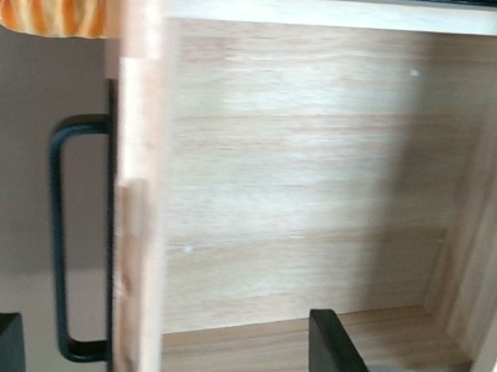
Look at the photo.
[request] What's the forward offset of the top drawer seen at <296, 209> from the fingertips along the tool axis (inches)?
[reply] Around 8.0 in forward.
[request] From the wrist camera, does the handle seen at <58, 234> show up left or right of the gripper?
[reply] left
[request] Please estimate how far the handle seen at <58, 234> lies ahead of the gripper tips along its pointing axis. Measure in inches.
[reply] About 4.4 in.
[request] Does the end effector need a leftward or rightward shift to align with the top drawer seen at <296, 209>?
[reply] My answer: right.
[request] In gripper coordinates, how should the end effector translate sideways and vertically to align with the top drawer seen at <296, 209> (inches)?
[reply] Move 3.4 in right and 1.3 in down.
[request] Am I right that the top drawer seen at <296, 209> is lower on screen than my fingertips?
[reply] No.
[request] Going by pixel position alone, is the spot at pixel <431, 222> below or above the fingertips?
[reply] The spot at pixel <431, 222> appears above the fingertips in the photo.
